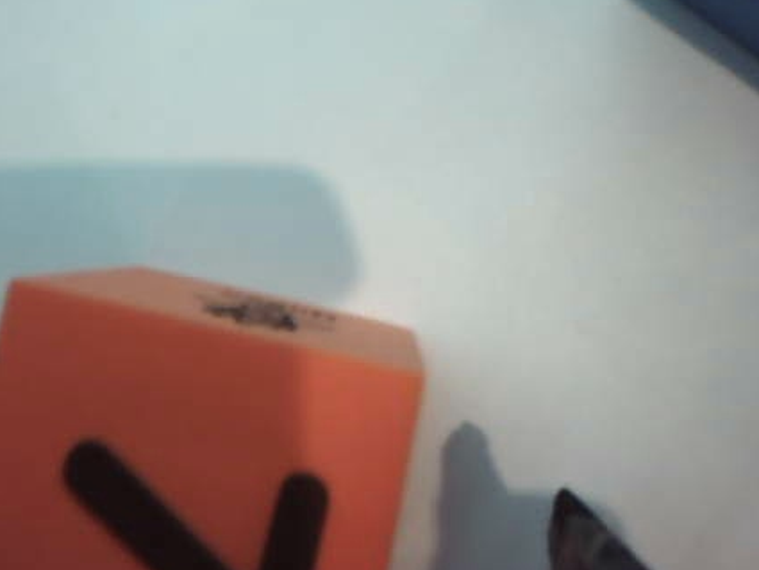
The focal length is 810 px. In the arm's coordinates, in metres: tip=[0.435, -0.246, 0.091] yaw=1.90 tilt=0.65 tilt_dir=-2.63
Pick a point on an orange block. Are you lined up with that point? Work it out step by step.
Orange block: pixel (181, 460)
Where the gripper would land if lowered straight down: (243, 518)
Offset right in the picture: about -0.007 m
Offset up in the picture: about 0.007 m
Picture right, in the arm's axes = (cos(yaw), sin(yaw)) = (cos(1.90), sin(1.90)) = (-0.323, 0.946)
Picture up, in the arm's axes = (-sin(yaw), cos(yaw)) = (-0.946, -0.323)
Move = offset right * picture right + offset up * picture up = -0.007 * (-0.323, 0.946) + 0.007 * (-0.946, -0.323) = (-0.004, -0.009) m
New position = tip + move = (0.435, -0.246) + (-0.004, -0.009) = (0.431, -0.255) m
Distance to move = sqrt((-0.004)^2 + (-0.009)^2) = 0.010 m
Lined up (within 0.02 m)? 0.010 < 0.02, so yes
